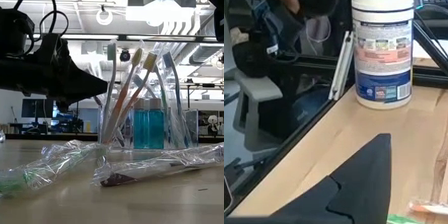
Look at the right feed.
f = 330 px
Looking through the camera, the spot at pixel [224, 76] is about 3047 millimeters away.
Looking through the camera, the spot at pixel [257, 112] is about 1282 millimeters away.
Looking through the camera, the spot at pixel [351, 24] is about 693 millimeters away.
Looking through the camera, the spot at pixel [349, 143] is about 512 millimeters away.
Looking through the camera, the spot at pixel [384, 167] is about 89 millimeters away.
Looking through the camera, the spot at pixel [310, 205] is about 65 millimeters away.
